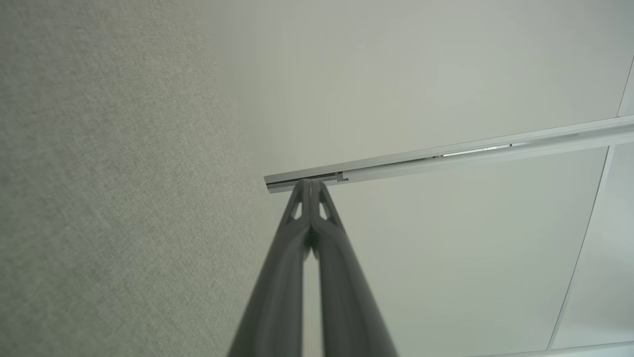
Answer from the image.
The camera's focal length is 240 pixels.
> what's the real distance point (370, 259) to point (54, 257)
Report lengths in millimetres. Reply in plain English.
Straight-line distance, point (370, 259) to point (54, 257): 916 millimeters.
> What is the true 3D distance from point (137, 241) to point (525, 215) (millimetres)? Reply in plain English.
The direct distance between point (137, 241) and point (525, 215) works out to 1041 millimeters.
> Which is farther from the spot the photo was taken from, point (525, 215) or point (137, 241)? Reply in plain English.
Of point (525, 215) and point (137, 241), the one sitting further away is point (525, 215).
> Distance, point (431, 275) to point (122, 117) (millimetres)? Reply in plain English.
As the crow flies, point (431, 275) to point (122, 117) is 1054 millimeters.
